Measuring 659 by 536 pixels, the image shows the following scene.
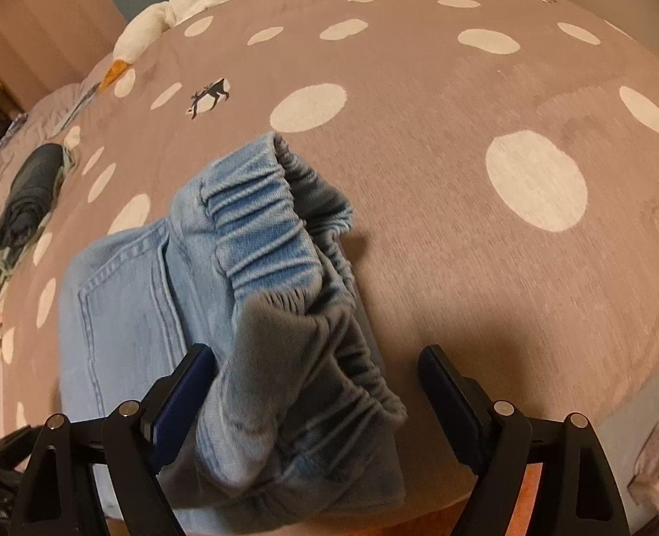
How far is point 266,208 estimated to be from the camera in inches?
3.42

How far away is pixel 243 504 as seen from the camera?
0.074 m

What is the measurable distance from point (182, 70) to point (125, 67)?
1.071 ft

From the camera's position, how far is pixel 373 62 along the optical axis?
0.219 m

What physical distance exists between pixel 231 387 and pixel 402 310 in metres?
0.078

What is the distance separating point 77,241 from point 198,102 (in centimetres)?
23.3

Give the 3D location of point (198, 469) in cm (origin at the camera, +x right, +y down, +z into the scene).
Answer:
(-4.0, 6.2, 6.8)

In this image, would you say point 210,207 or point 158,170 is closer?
point 210,207

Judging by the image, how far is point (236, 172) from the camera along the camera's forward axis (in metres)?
0.089

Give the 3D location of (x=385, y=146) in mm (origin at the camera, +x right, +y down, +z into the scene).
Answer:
(34, -74, 166)

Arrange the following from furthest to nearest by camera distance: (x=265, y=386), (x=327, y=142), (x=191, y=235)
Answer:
(x=327, y=142) → (x=191, y=235) → (x=265, y=386)

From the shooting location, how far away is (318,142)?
185 mm

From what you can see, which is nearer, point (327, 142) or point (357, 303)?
point (357, 303)

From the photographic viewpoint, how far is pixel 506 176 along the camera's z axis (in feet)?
0.432

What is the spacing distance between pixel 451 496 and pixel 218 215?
0.435 feet

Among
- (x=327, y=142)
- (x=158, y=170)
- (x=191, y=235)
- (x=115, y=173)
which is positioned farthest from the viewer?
(x=115, y=173)

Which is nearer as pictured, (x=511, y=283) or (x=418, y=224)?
(x=511, y=283)

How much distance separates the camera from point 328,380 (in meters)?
0.079

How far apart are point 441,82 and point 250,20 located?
43.6cm

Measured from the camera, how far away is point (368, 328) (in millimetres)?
117

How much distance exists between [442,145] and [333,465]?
6.54 inches

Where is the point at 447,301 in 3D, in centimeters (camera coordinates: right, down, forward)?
(4.9, 1.4, 11.6)

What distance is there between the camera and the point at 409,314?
0.391ft
